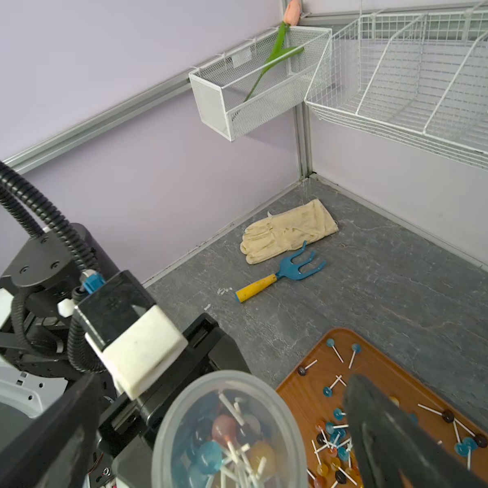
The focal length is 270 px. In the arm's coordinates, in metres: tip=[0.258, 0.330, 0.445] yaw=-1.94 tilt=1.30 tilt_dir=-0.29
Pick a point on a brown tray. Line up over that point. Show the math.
Brown tray: at (312, 407)
Spot straight below the gripper: below the picture
Error right in the picture ≈ 0.033 m
Error up in the picture ≈ 0.120 m
Picture right, in the arm's axes = (cos(yaw), sin(yaw)) = (cos(-1.94), sin(-1.94)) = (-0.361, -0.933)
Picture up, in the arm's axes = (-sin(yaw), cos(yaw)) = (0.933, -0.361)
Move = error right × picture right + error up × picture up = 0.033 × (-0.361, -0.933) + 0.120 × (0.933, -0.361) = (0.100, -0.074) m
New position = tip + move = (0.258, 0.330) + (0.100, -0.074) = (0.358, 0.256) m
Distance to move = √(0.100² + (-0.074)²) = 0.124 m
Lined up before moving (within 0.02 m)? 0.124 ≥ 0.02, so no
